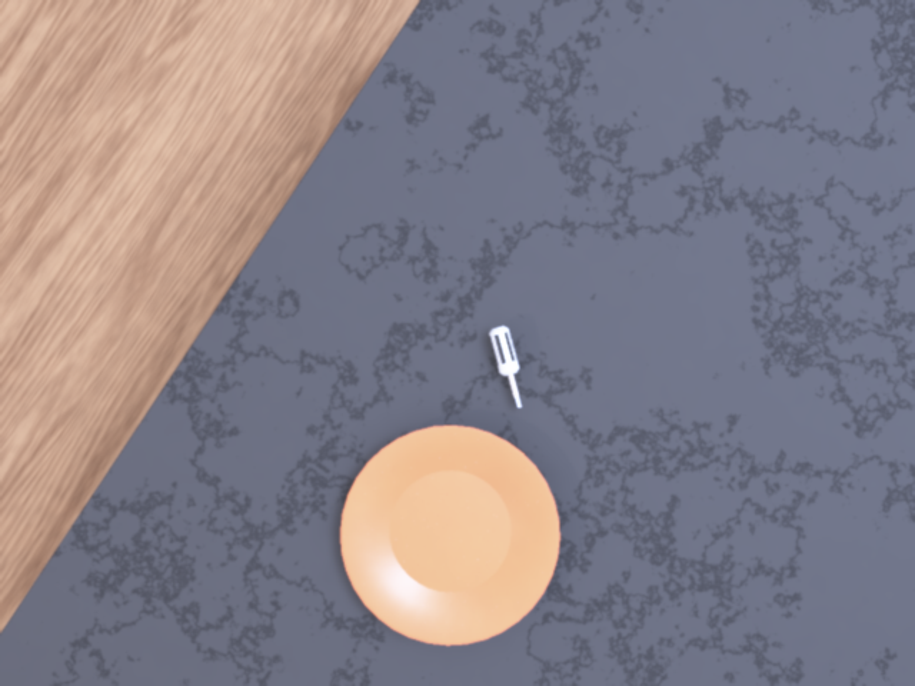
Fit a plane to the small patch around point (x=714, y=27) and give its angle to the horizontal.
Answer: 0 degrees.
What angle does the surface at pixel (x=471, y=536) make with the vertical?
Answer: 90 degrees.
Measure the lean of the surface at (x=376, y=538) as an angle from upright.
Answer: 69 degrees.
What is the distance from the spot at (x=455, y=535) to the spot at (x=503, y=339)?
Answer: 0.18 meters.
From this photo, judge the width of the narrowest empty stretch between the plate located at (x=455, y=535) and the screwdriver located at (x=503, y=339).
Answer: 0.03 meters.
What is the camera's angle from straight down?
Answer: 0 degrees.
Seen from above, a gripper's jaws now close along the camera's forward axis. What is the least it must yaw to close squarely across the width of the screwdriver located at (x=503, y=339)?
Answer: 75 degrees.
